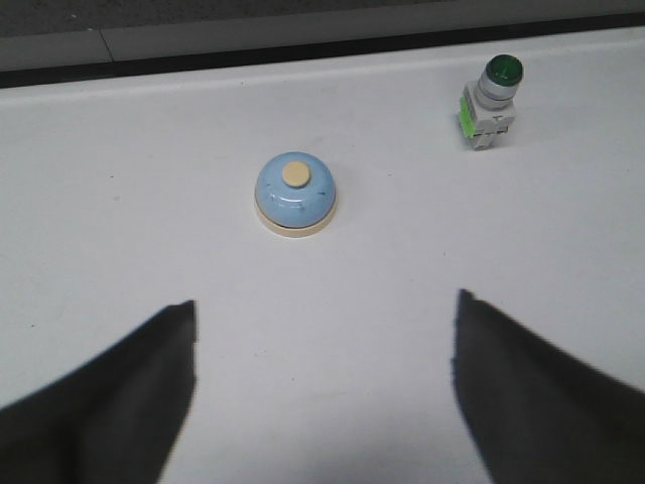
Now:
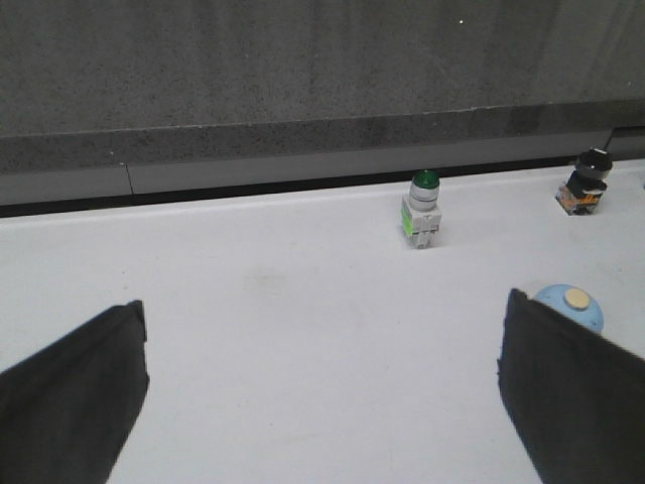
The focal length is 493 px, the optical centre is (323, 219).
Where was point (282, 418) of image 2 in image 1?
[308, 375]
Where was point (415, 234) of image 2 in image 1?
[476, 136]
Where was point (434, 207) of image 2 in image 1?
[508, 105]
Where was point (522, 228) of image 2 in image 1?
[612, 120]
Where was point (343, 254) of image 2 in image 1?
[381, 157]
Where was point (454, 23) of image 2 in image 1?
out of view
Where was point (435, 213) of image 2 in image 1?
[508, 113]
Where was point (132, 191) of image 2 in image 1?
[111, 57]
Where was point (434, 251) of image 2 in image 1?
[496, 153]
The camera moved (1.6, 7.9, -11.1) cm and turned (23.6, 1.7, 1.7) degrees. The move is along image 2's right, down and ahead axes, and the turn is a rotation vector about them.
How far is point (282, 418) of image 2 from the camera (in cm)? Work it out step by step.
Match in image 1: (308, 375)
Lens distortion: small
Corrected for the turn = (308, 375) rotated by (-23.6, -1.7, -1.7) degrees = (297, 651)
Shift in y = 651 - 418 = 233 px
Pixels from centre = 651 - 219 = 432 px
Depth = (focal length * move down - pixels from centre * move ahead) / shift = (493 * 7.9 - 432 * (-11.1)) / 233 = (3894.7 - (-4795.2)) / 233 = 8689.9 / 233 = 37.3 cm
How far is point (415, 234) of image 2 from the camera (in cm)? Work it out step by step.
Match in image 1: (476, 136)
Lens distortion: small
Corrected for the turn = (476, 136) rotated by (-23.6, -1.7, -1.7) degrees = (463, 338)
Shift in y = 338 - 234 = 104 px
Pixels from centre = 338 - 219 = 119 px
Depth = (focal length * move down - pixels from centre * move ahead) / shift = (493 * 7.9 - 119 * (-11.1)) / 104 = (3894.7 - (-1320.9)) / 104 = 5215.6 / 104 = 50.2 cm
